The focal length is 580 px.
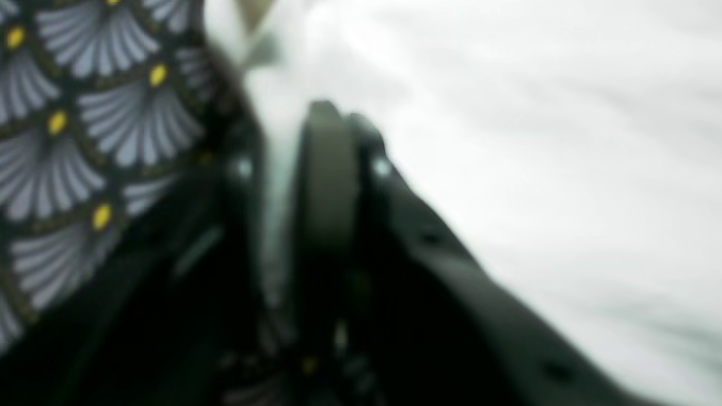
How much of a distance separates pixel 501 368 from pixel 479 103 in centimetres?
9.9

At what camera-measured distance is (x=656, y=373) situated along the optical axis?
0.470ft

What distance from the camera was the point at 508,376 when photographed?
0.06 metres

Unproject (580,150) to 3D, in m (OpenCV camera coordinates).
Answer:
(0.055, -0.014, 0.156)

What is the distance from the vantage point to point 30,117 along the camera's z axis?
5.36 inches

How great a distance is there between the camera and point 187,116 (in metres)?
0.14

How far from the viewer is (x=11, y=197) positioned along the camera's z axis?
13.0 centimetres

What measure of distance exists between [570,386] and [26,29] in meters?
0.15

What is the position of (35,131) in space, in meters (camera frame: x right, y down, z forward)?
(-0.081, -0.018, 0.135)

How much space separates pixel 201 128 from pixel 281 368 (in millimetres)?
62

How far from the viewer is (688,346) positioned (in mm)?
145

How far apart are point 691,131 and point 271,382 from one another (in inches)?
4.96

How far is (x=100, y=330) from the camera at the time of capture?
0.06 m

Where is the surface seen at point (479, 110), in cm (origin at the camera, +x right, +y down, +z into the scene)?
(3.0, -2.4, 15.2)

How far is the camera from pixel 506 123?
0.15 meters

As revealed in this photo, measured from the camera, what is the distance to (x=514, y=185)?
5.89 inches

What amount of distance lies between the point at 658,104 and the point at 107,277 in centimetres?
14.7

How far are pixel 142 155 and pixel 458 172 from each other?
79mm
